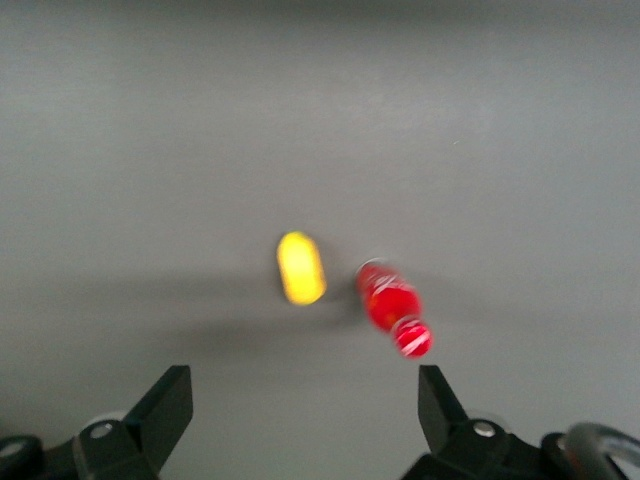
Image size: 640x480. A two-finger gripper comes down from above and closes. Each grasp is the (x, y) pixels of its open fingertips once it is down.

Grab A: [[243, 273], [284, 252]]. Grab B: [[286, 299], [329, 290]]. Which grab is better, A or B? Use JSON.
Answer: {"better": "B", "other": "finger_hits_object"}

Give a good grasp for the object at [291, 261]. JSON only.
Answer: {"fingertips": [[276, 271], [324, 260]]}

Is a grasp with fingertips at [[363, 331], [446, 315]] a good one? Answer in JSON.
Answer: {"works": true}

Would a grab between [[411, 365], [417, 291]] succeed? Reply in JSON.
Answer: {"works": true}

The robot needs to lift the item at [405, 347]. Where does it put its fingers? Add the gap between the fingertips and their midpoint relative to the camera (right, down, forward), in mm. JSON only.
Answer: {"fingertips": [[374, 330], [434, 315]], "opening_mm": 54, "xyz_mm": [70, 72, 339]}

